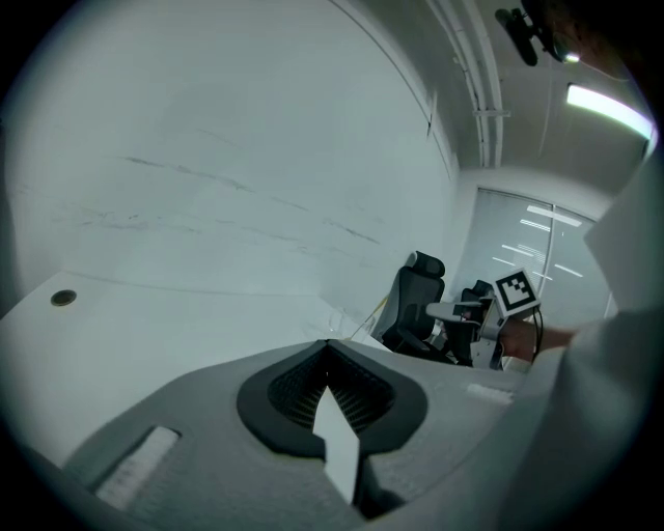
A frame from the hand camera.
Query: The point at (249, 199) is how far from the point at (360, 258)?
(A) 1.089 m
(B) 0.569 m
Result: (B)
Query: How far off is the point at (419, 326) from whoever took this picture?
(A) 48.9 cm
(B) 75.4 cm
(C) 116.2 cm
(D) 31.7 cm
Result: (C)
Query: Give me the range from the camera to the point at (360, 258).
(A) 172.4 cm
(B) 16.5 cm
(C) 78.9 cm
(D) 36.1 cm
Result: (C)
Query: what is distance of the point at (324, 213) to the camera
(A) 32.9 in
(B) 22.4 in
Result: (B)
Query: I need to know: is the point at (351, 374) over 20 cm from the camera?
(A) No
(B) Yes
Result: (A)
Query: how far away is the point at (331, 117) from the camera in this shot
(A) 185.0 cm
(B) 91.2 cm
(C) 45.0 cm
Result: (C)
